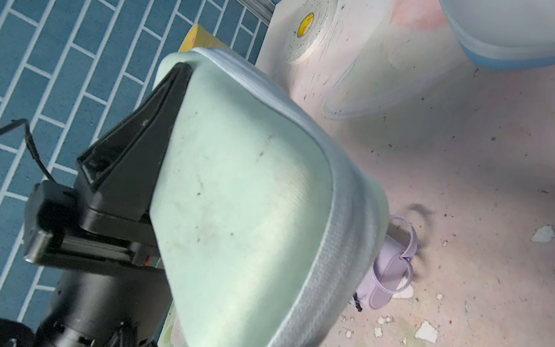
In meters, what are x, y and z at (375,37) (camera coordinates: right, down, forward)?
(0.120, -0.152, 0.383)

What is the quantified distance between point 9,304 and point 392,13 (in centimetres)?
69.9

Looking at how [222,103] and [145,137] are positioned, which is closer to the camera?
[222,103]

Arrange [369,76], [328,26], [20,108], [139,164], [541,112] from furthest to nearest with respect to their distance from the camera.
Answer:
[20,108] → [328,26] → [369,76] → [541,112] → [139,164]

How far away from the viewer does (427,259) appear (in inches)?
8.82

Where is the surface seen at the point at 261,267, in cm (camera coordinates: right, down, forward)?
(-0.4, 2.3, 8.1)

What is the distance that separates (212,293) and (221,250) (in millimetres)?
12

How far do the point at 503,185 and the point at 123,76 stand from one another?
639mm

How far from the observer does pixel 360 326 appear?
24.9cm

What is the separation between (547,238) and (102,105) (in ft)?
2.183

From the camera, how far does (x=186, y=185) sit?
122 millimetres

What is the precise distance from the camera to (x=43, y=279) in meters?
0.554

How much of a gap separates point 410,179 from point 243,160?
20.9cm

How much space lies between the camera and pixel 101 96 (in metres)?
0.610

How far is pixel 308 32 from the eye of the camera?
1.735ft

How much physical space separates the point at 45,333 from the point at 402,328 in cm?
21.6

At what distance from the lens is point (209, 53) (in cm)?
14.8

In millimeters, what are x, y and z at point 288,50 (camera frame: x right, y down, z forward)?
(23, -201, 575)

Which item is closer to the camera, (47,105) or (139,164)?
(139,164)

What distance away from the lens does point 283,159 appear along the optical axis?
0.286ft

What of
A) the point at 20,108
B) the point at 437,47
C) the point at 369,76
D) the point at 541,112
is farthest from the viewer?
the point at 20,108

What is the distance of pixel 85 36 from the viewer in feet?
1.963

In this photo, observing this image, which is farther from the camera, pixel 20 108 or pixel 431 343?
pixel 20 108
